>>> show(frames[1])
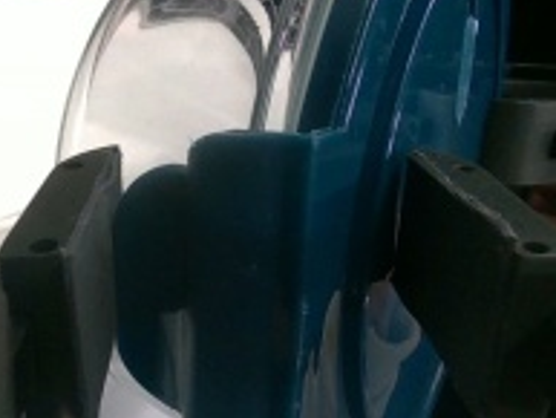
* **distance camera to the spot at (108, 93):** 133 millimetres
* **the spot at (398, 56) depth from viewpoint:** 108 millimetres
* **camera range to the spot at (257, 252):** 87 millimetres
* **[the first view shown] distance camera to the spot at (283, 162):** 83 millimetres
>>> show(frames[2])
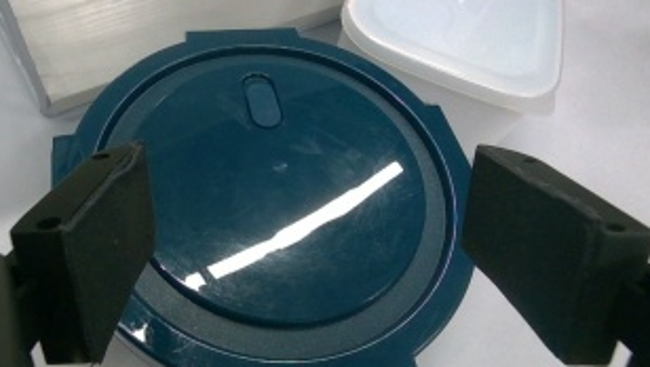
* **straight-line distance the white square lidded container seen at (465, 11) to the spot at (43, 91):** 223 millimetres
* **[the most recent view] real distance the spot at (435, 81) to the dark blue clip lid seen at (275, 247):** 121 millimetres
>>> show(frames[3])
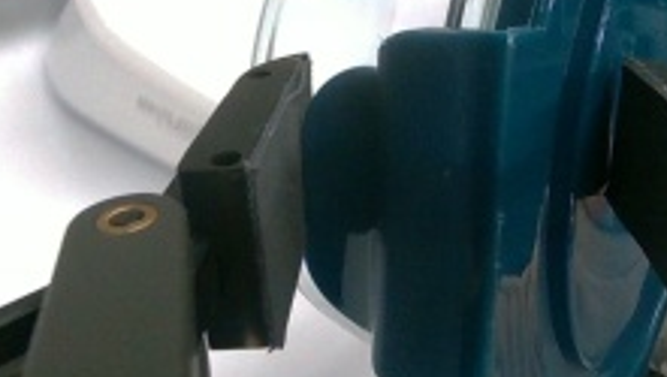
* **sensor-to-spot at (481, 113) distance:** 83 millimetres
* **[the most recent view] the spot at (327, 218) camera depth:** 106 millimetres
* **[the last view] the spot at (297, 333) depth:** 284 millimetres
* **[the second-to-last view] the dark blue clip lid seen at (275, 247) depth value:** 149 millimetres
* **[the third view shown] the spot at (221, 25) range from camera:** 238 millimetres
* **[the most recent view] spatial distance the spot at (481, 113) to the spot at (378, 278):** 32 millimetres
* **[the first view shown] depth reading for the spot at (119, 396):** 422 millimetres
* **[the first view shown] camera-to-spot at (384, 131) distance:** 105 millimetres
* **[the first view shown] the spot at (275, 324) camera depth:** 89 millimetres
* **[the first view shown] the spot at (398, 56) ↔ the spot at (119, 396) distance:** 373 millimetres
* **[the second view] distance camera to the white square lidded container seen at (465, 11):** 249 millimetres
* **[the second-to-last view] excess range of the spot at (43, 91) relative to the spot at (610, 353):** 135 millimetres
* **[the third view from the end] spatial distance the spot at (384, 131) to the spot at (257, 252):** 33 millimetres
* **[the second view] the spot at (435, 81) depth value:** 222 millimetres
